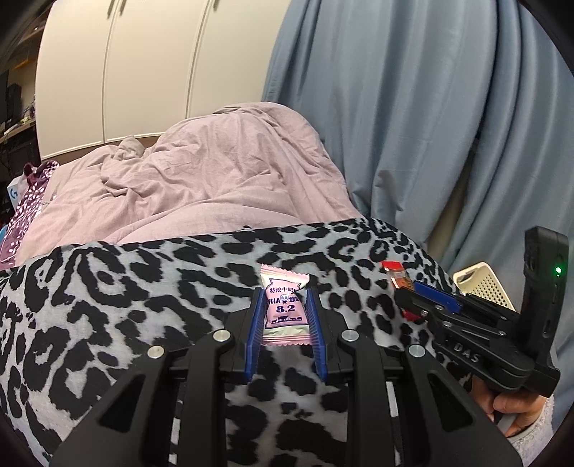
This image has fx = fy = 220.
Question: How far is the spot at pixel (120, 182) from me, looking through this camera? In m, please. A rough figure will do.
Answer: The depth is 0.48 metres.

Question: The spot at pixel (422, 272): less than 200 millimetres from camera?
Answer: Nope.

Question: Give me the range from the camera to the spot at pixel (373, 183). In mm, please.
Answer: 647 millimetres or so.

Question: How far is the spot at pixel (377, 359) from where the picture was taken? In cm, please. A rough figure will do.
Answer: The camera is 6 centimetres from the spot at pixel (377, 359).

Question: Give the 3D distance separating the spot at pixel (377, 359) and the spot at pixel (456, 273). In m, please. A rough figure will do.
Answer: That's roughly 0.45 metres.

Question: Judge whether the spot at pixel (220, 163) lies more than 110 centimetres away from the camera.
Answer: Nope.

